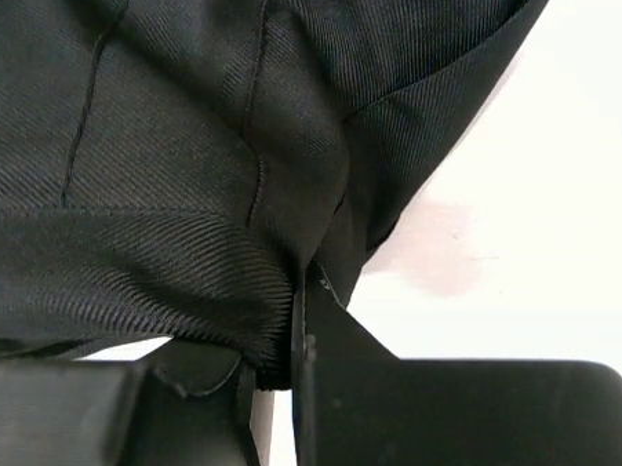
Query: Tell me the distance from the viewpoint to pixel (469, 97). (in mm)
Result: Pixel (469, 97) sits about 155mm away.
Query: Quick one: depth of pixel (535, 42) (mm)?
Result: 150mm or so.
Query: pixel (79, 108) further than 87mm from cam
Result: Yes
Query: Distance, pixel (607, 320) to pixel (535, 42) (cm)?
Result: Straight line: 9.9cm.
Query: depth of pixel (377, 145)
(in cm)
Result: Its depth is about 15.8cm.
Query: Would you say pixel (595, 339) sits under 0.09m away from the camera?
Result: No
